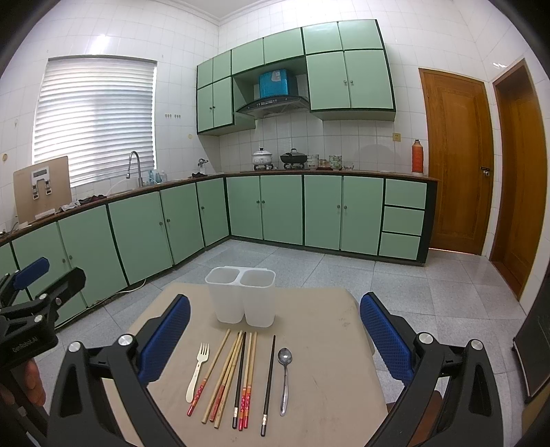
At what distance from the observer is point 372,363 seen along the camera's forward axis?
12.75 inches

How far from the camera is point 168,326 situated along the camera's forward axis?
8.5 centimetres

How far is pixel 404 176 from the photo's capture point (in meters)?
1.42

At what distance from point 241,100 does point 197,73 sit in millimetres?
881

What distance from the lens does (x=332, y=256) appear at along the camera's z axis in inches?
76.00

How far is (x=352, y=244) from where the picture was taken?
72.13 inches

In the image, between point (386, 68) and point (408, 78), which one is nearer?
point (386, 68)

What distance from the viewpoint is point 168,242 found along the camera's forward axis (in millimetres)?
1693

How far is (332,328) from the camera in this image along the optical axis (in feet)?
1.43

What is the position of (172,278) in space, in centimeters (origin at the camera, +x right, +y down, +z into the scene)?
(-88.2, 37.8, 163.6)

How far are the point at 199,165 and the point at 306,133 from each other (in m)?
1.37

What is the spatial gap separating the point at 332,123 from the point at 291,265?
62.14 inches

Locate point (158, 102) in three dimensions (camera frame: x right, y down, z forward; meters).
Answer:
(-1.338, -1.512, 1.811)

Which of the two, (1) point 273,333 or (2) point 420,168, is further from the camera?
(2) point 420,168

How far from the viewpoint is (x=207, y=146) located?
2.63 m

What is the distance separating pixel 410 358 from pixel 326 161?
79.42 inches

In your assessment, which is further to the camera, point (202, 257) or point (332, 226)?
point (202, 257)
